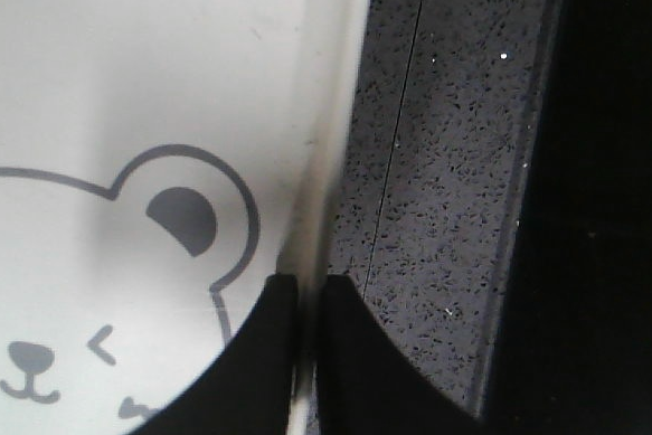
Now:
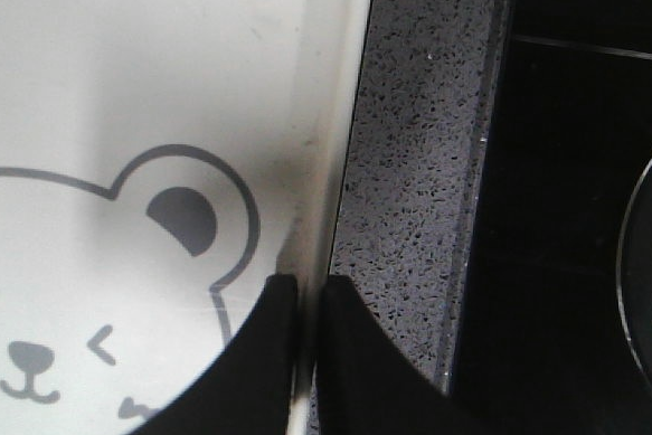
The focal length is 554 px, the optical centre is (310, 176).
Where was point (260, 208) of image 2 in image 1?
moved
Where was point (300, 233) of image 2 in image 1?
moved
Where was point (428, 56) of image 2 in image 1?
out of view
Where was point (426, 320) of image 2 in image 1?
[505, 111]
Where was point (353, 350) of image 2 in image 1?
on the gripper
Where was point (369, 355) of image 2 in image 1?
on the gripper
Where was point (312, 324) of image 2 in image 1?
on the gripper
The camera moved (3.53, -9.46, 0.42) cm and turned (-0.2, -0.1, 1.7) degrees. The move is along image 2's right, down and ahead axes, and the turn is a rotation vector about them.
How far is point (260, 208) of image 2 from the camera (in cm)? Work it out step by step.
In image 1: it moved, so can't triangulate
Depth ≈ 12.8 cm
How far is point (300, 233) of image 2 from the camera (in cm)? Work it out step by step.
In image 1: it moved, so can't triangulate
Depth ≈ 13.0 cm
